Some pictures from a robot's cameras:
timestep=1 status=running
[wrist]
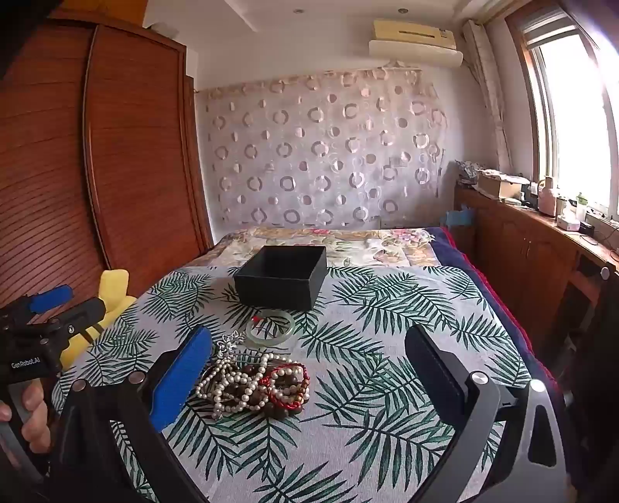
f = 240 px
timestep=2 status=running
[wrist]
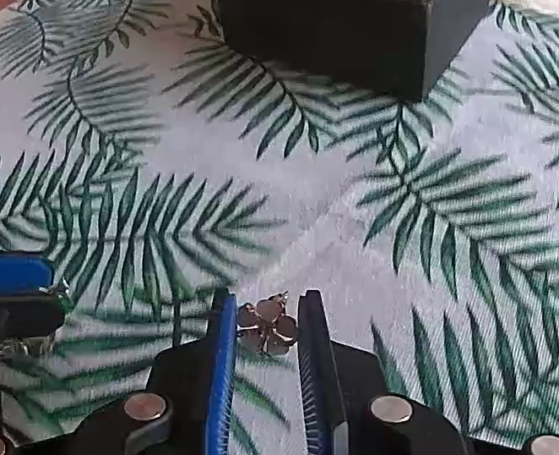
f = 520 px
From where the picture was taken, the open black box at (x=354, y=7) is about 0.23 meters away.
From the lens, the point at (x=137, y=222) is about 0.21 meters away.
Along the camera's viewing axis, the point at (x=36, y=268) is 0.16 meters out.
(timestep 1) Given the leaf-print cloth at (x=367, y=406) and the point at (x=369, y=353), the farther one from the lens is the point at (x=369, y=353).
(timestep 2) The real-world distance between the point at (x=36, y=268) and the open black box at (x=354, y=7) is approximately 0.18 meters.
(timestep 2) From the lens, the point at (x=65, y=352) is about 0.17 meters away.
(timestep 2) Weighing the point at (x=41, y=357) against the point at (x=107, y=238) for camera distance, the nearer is the point at (x=41, y=357).
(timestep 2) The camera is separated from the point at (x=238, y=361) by 0.17 meters.
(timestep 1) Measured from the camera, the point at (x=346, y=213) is 2.19 meters away.
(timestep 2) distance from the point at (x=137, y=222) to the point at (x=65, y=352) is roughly 0.06 meters
